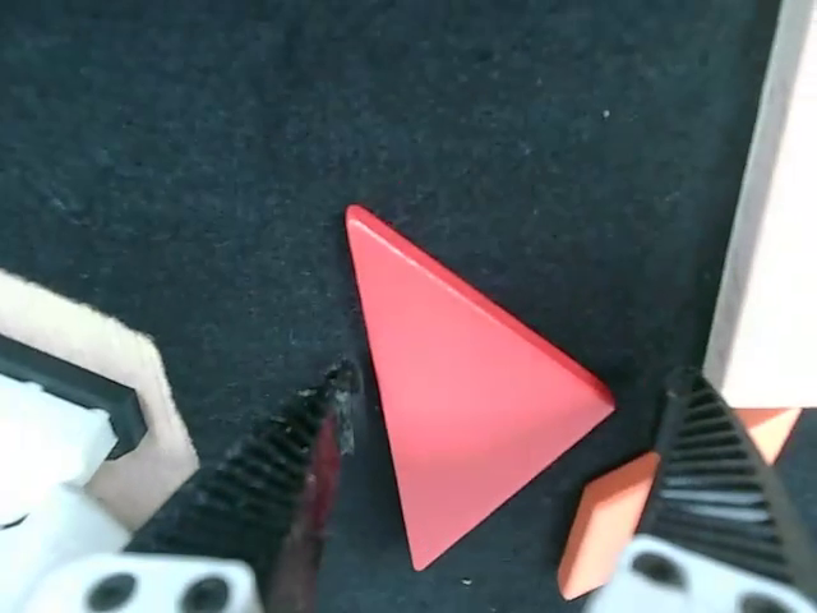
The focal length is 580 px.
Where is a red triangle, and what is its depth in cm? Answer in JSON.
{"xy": [460, 397], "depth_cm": 12.6}
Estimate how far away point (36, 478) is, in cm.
12.7
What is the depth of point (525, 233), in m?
0.113
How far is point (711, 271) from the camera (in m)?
0.118
